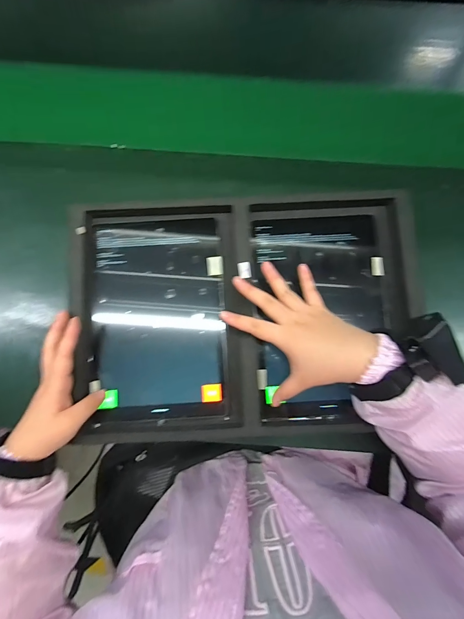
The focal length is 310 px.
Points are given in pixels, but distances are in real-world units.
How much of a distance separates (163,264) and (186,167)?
231 millimetres

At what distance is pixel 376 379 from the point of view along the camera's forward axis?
30.3 cm

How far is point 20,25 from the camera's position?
67.4 cm

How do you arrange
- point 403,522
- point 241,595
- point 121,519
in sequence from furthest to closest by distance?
point 121,519 → point 403,522 → point 241,595

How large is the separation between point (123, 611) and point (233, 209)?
39.9 centimetres

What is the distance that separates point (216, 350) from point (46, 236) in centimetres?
31.5

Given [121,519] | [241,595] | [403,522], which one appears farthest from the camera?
[121,519]

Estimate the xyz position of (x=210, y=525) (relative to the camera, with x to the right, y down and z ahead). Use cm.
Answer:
(-2.1, 20.8, 30.2)

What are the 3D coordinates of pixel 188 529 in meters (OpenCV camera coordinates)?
(-0.041, 0.208, 0.296)

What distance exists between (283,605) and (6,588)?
0.846ft

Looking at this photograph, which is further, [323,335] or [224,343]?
[224,343]

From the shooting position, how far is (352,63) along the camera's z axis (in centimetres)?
102.5

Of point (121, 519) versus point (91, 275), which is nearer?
point (91, 275)

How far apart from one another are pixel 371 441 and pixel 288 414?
0.10 m

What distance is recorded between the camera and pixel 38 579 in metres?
0.31

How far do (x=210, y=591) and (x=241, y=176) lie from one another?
0.54 metres

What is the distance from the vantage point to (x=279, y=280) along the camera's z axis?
1.201 ft

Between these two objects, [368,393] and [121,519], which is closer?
[368,393]

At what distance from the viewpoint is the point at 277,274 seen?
14.46 inches

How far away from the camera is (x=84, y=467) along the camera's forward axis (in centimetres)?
60.4

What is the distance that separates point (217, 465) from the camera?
1.342 ft

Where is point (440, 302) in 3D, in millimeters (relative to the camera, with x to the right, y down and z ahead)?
(508, -16, 765)

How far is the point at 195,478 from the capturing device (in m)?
0.39
